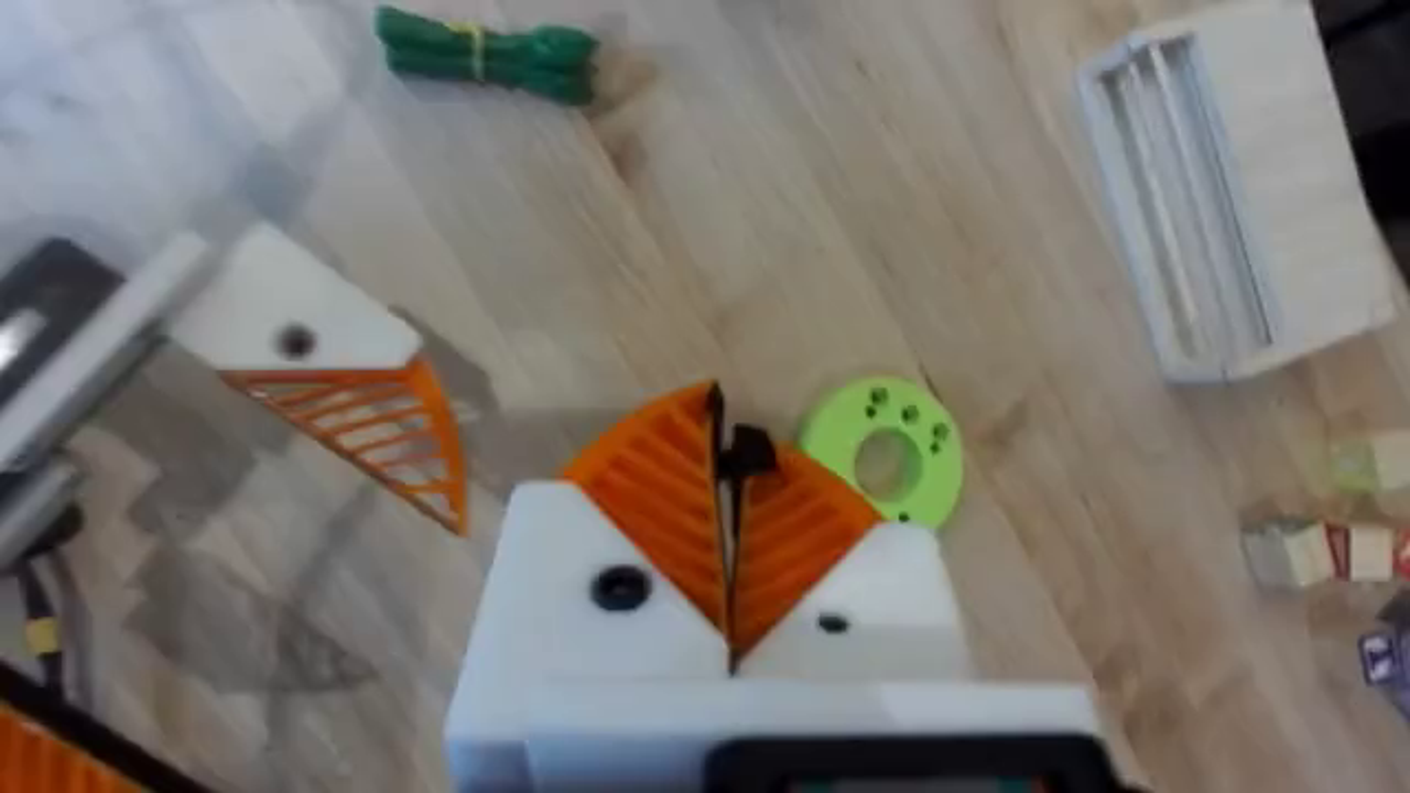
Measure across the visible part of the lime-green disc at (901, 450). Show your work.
Real size ≈ 8.4 cm
Edge pixels: (833, 395), (957, 495)
Size in the image = √((957 − 833)² + (495 − 395)²) = 159 px
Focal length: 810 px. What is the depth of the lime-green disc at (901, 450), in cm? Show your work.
Depth = focal length × real size / size in the image = 810 × 8.4 / 159 = 42.8 cm
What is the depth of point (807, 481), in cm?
17.7
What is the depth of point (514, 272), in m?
0.394
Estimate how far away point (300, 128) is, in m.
0.374
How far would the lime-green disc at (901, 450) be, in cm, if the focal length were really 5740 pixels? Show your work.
Depth = focal length × real size / size in the image = 5740 × 8.4 / 159 = 303.2 cm
